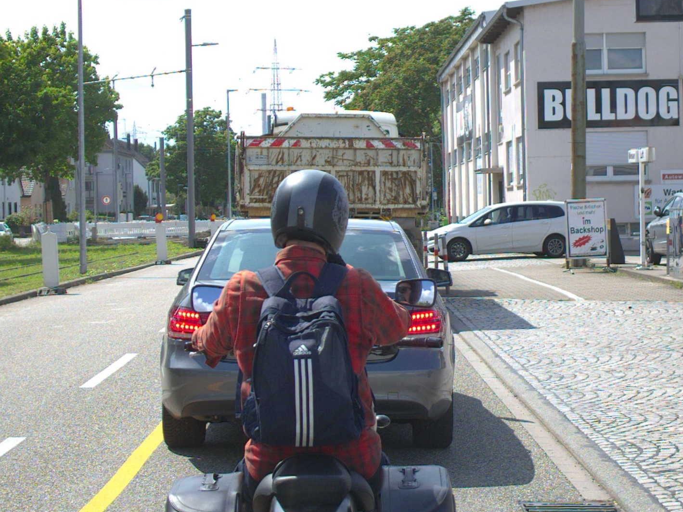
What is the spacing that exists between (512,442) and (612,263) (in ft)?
83.1

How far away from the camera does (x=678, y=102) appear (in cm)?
4937

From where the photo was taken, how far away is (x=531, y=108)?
52.1 m

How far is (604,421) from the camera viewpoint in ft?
38.2

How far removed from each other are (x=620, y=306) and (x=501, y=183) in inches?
1614

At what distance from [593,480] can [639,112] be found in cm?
4102

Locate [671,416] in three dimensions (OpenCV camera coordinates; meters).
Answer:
(2.36, 1.14, 11.77)

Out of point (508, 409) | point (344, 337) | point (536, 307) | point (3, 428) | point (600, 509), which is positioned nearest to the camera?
point (344, 337)

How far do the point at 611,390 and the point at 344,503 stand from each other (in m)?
9.08

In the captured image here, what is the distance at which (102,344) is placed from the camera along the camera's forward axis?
1845 centimetres

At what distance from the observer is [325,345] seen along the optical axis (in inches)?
184

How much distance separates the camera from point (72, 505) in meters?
8.69

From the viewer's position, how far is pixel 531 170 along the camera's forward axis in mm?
52585

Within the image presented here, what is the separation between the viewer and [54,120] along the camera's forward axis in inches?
2931

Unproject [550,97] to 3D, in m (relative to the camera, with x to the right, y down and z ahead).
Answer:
(6.28, -4.73, 49.41)

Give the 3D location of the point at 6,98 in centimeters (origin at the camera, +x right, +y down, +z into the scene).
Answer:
(-1509, -704, 7445)

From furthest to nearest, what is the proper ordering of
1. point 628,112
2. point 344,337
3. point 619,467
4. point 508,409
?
point 628,112 > point 508,409 > point 619,467 > point 344,337

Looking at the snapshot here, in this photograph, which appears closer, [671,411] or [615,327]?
[671,411]

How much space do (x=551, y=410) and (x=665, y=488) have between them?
3550mm

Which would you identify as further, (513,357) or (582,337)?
(582,337)

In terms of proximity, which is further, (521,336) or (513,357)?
(521,336)

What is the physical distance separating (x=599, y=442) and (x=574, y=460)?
0.42 metres

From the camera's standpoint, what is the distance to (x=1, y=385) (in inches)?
582
